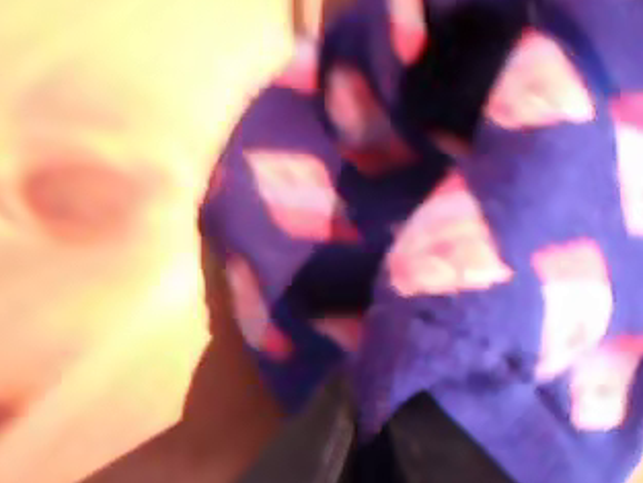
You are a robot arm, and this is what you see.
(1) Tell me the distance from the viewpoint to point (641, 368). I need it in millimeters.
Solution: roughly 157 mm
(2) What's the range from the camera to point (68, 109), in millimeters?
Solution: roughly 193 mm
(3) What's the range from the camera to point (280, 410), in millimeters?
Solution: roughly 193 mm
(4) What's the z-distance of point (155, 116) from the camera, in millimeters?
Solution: roughly 196 mm
